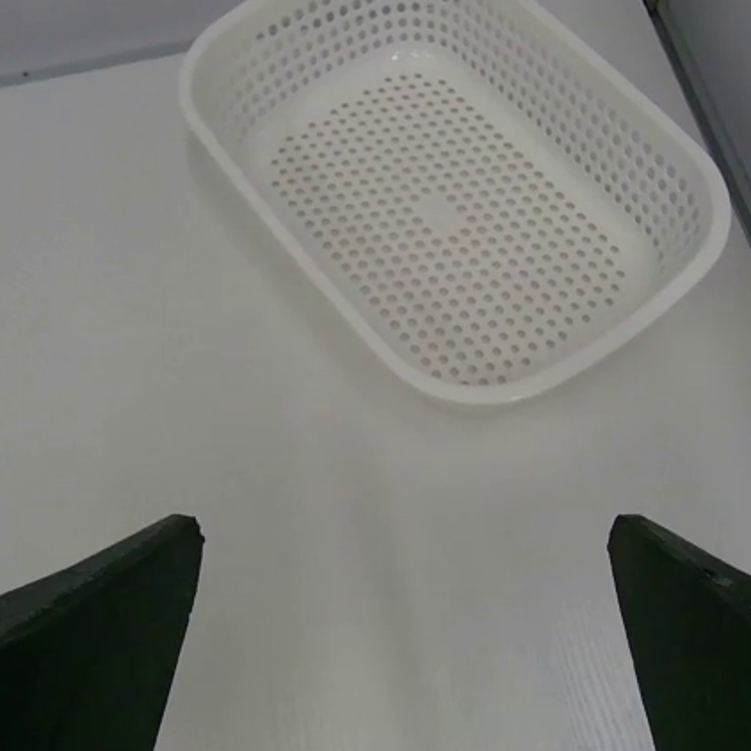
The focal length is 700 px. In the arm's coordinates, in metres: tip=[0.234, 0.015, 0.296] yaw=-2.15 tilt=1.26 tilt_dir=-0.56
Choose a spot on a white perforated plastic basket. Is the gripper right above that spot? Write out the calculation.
White perforated plastic basket: pixel (456, 196)
Spot straight below the gripper: (436, 650)
Error right in the image ≈ 0.018 m
Error up in the image ≈ 0.322 m
Image right, in the arm's axes = (cos(yaw), sin(yaw)) = (cos(-2.15), sin(-2.15)) = (-0.547, -0.837)
Image up, in the arm's axes = (-sin(yaw), cos(yaw)) = (0.837, -0.547)
Move = error right · image right + error up · image up = 0.018 · (-0.547, -0.837) + 0.322 · (0.837, -0.547) = (0.260, -0.191) m
New position = tip + move = (0.234, 0.015) + (0.260, -0.191) = (0.494, -0.176) m
Length of the move = √(0.260² + (-0.191)²) = 0.323 m
Lined up (within 0.02 m)? 0.323 ≥ 0.02, so no
